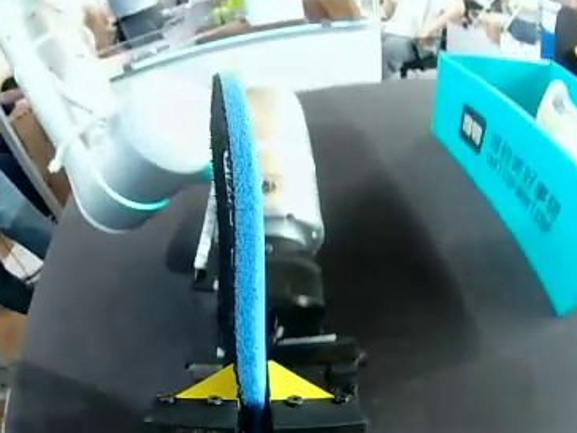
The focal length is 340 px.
### Is it the case that pixel (70, 159) is closer to the camera than the insole near (236, 216)? Answer in JSON.
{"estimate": false}

### Tell me the distance from the viewpoint to pixel (378, 138). [cm] Round it. Answer in JSON.
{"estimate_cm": 52}

### how much further is pixel (19, 202) than pixel (481, 252) from the cam
[cm] Round it. Answer in JSON.
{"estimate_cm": 44}

### Estimate depth: pixel (18, 406). [cm] Round it. Answer in JSON.
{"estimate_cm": 24}

### Does pixel (10, 140) appear closer to the camera than pixel (515, 408) in this picture? Answer in JSON.
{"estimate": false}

